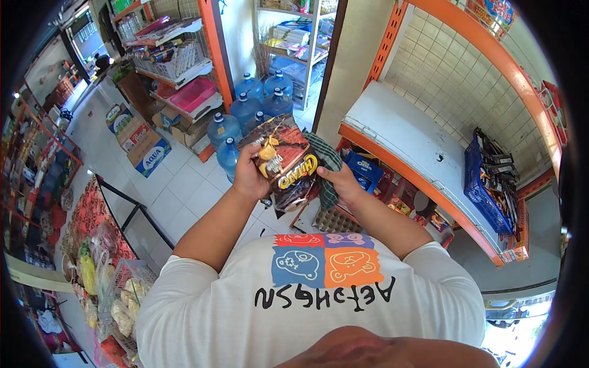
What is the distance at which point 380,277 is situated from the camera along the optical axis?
20.3 centimetres

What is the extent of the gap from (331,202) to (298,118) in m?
1.814

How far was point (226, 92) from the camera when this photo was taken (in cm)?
132.9

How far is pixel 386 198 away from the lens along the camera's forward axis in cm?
82.2

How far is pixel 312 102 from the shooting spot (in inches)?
76.36

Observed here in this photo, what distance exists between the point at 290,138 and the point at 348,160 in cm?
54.9

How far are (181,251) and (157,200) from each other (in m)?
1.671

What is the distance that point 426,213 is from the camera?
2.299 ft

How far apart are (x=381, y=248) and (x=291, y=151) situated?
9.16 inches

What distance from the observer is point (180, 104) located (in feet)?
4.020

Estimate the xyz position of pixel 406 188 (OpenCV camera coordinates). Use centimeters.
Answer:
(66.3, 0.1, 88.5)

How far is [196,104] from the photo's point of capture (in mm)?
1286

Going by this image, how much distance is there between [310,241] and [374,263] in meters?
0.108

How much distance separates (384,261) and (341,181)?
0.186 m

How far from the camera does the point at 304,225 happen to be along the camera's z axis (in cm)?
134.4

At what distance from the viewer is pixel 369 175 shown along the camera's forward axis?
2.510 feet

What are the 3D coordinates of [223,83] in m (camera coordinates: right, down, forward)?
(-0.489, -0.822, 1.252)

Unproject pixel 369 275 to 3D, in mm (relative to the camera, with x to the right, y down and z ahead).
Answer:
(109, 114, 211)
